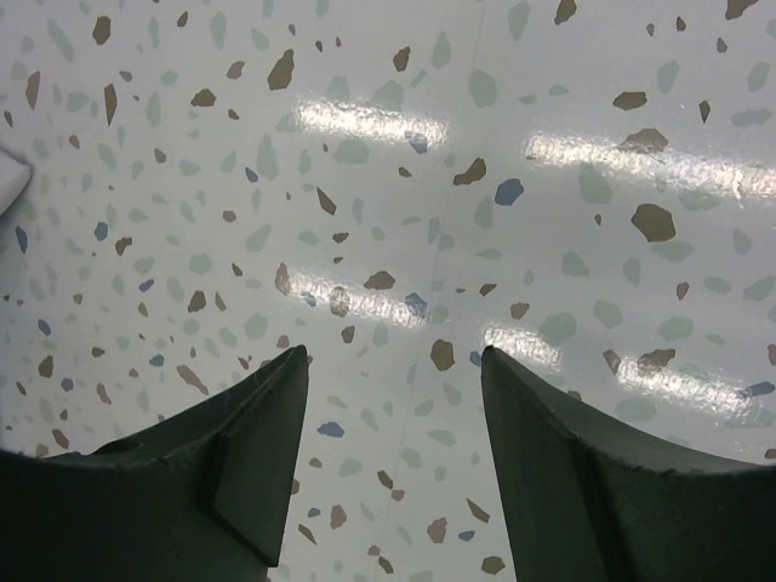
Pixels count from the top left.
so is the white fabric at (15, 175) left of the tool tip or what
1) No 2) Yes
2
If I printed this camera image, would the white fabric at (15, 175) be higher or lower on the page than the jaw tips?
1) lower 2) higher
2
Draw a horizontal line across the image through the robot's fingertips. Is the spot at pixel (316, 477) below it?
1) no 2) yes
2
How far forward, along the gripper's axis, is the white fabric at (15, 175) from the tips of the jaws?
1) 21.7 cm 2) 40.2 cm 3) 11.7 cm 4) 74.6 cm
1
